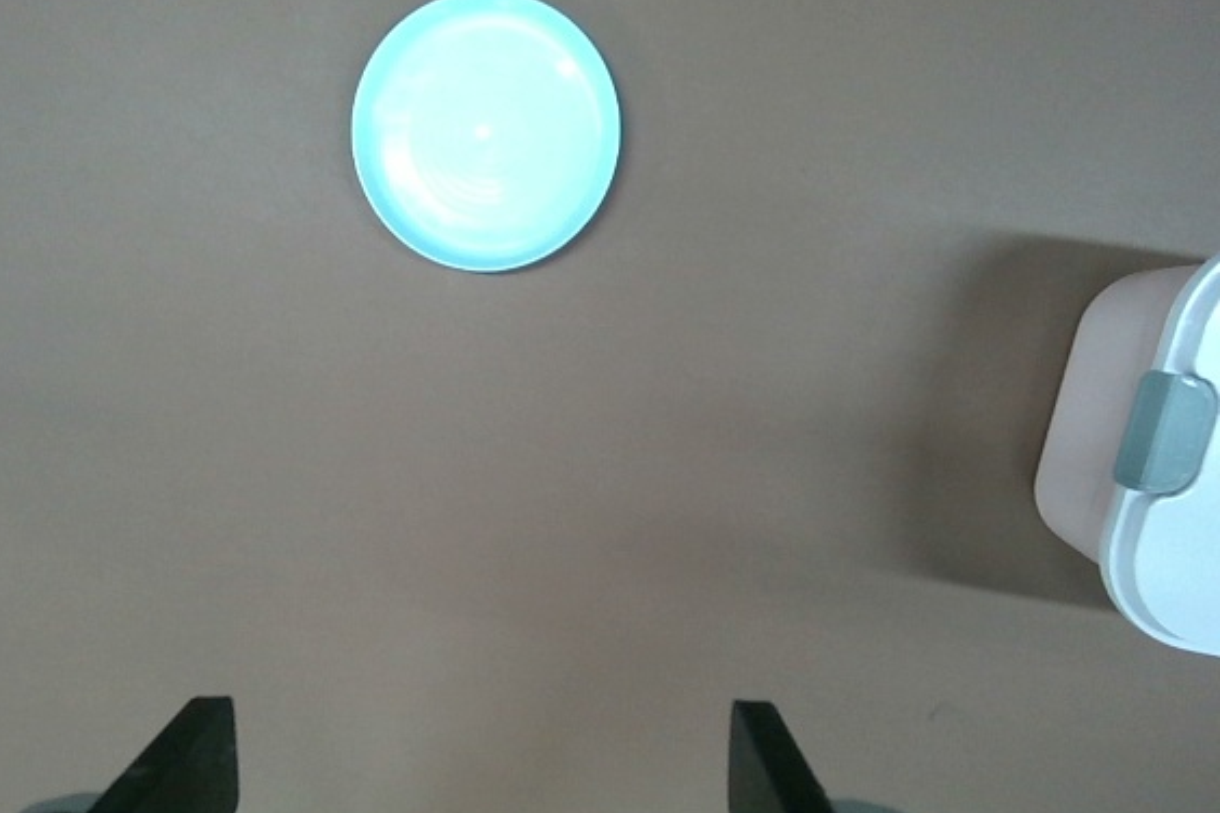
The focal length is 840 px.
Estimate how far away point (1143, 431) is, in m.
0.45
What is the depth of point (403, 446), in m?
0.63
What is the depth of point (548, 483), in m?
0.63
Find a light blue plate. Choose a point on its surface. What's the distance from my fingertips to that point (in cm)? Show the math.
Where the fingertips would meet: at (482, 747), depth ~ 16.4 cm
Light blue plate: at (487, 102), depth ~ 57.9 cm
Forward = object depth - fingertip depth = 57.9 - 16.4 = 41.5 cm
Right of the fingertips ~ -2.2 cm
Down from the fingertips ~ -29.0 cm
Distance = sqrt(forward**2 + right**2 + down**2) = sqrt(41.5**2 + (-2.2)**2 + (-29.0)**2) = 50.7 cm
